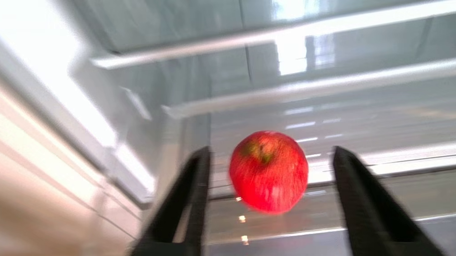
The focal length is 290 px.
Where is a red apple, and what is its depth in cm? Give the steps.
Location: (268, 164)
Opposite edges: (230, 165), (307, 179)
Span in pixels = √((307 - 230)² + (179 - 165)²) = 78 px
Real span ≈ 7.3 cm
Distance = focal length × real span / span in pixels = 290 × 7.3 / 78 = 27.1 cm
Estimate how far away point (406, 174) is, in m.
0.381
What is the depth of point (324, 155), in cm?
35.4
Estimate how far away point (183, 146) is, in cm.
36.0
